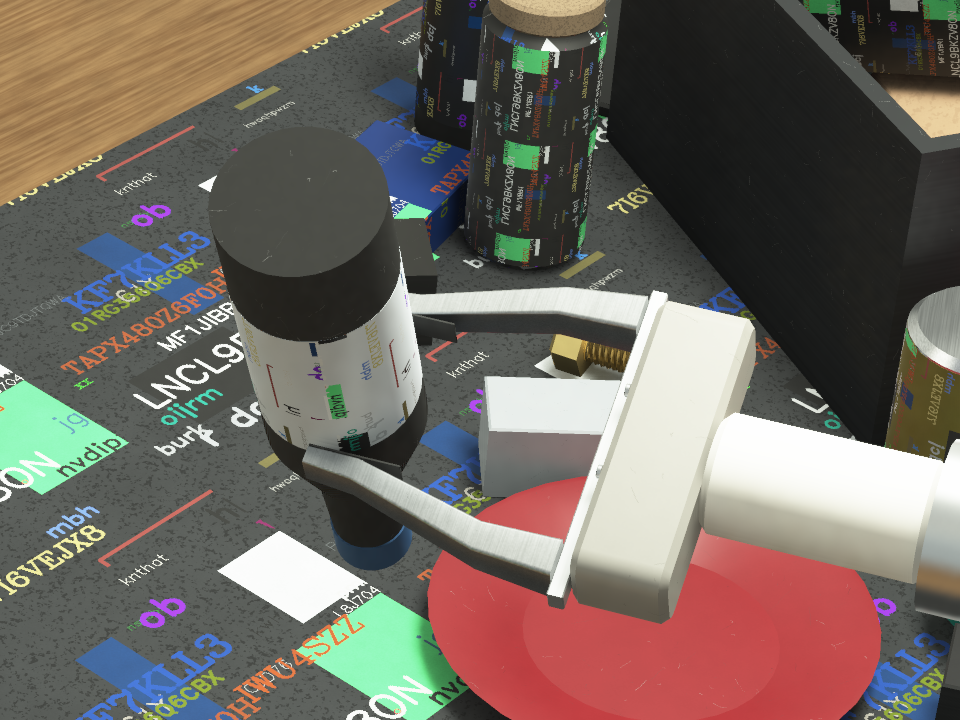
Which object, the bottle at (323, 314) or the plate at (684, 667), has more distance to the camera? The plate
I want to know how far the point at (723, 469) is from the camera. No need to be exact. Approximately 118 cm
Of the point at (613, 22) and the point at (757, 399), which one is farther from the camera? The point at (613, 22)
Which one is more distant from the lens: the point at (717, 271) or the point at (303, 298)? The point at (717, 271)
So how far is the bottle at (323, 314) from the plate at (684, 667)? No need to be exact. Approximately 42 cm
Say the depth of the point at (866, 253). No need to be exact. Approximately 162 cm
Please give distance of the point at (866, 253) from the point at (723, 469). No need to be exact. Approximately 46 cm
